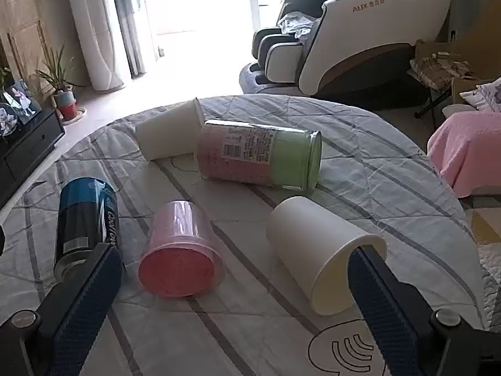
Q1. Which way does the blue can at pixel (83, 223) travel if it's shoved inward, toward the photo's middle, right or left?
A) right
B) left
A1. A)

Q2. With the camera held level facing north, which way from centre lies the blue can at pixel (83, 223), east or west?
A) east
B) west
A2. B)

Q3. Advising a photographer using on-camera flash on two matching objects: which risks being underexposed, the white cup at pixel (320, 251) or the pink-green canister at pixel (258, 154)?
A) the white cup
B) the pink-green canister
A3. B)

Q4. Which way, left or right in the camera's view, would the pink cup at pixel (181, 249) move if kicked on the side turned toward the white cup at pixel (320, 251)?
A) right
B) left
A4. B)

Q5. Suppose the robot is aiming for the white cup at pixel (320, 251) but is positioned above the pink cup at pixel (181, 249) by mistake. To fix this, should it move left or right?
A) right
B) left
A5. A)

